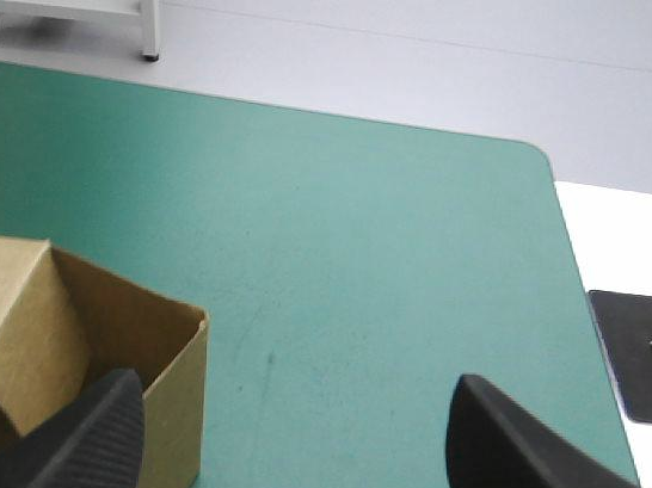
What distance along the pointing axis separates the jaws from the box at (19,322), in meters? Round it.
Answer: Approximately 0.18 meters.
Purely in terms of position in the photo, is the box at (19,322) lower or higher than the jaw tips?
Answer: Higher.
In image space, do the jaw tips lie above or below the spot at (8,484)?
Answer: Above.
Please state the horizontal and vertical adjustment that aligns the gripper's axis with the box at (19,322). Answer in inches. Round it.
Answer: Left: 6 inches, then down: 3 inches.
